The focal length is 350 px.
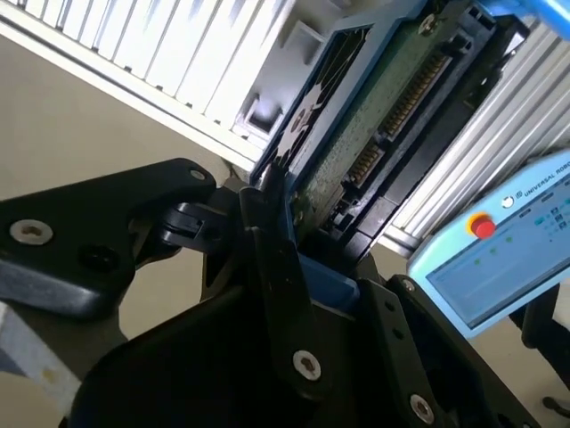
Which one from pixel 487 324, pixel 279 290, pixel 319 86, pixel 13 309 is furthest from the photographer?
pixel 487 324

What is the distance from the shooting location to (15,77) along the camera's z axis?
1134 millimetres

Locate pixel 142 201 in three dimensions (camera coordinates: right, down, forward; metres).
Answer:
(-0.035, -0.003, 0.088)

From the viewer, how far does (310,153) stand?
0.456 feet

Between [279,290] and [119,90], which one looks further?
[119,90]

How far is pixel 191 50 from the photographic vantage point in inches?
16.49

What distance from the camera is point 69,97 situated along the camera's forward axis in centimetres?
116.7

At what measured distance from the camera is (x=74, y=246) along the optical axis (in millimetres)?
68

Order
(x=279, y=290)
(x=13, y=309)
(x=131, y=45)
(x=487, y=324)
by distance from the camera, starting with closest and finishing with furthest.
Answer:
(x=13, y=309) → (x=279, y=290) → (x=131, y=45) → (x=487, y=324)

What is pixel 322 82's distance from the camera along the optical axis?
0.561 feet

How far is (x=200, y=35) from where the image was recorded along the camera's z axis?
0.411 metres

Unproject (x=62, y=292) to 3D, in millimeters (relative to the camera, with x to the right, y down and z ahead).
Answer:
(-39, 14, 62)

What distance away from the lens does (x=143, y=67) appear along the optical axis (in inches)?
16.74

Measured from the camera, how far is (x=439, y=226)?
0.540 meters

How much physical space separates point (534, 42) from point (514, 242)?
27.9 centimetres

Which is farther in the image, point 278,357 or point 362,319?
point 362,319

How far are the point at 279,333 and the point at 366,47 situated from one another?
115 millimetres

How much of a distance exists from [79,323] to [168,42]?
0.426m

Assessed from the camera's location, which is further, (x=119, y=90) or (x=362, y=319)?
(x=119, y=90)

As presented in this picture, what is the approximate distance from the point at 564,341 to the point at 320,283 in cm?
116.4

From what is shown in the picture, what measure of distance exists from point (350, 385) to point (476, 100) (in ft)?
0.281

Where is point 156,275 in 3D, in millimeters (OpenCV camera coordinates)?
(-530, 261, 1468)

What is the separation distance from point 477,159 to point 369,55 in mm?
437
